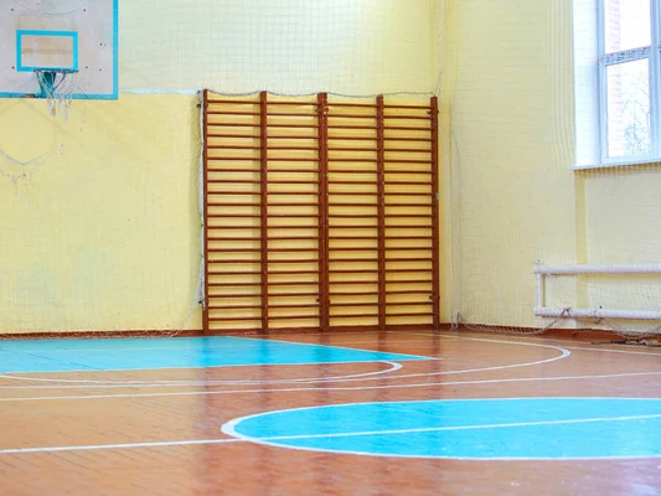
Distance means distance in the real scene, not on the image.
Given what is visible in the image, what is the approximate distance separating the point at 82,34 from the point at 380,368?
18.0 feet

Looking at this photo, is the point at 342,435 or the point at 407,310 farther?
the point at 407,310

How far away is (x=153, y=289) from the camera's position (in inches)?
516

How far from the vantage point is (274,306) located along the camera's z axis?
1339 centimetres

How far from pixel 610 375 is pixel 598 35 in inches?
215

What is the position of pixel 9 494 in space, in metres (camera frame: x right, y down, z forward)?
(-1.06, 0.82, 3.54)

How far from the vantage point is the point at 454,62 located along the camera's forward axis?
13.8 metres

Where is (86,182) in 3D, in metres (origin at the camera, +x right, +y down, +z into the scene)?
(-2.94, -0.78, 12.89)

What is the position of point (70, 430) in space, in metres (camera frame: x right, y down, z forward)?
(-1.23, 0.86, 5.04)

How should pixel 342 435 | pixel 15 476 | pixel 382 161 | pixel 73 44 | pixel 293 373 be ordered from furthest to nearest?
1. pixel 382 161
2. pixel 73 44
3. pixel 293 373
4. pixel 342 435
5. pixel 15 476

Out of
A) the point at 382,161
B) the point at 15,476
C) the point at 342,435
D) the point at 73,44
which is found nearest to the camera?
the point at 15,476

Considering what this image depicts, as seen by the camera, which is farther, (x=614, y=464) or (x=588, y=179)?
(x=588, y=179)

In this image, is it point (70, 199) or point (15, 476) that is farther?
point (70, 199)

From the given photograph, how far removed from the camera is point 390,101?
13.9m

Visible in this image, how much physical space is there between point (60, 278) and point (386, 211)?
4.16 m

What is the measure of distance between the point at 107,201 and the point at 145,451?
8.89 meters

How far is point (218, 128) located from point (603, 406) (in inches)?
328

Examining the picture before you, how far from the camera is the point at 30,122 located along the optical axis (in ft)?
41.8

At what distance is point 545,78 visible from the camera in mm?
12280

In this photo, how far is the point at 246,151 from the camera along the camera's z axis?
13.3m

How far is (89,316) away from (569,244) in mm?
5702

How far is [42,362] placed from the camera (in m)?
9.21

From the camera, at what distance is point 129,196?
13050 millimetres
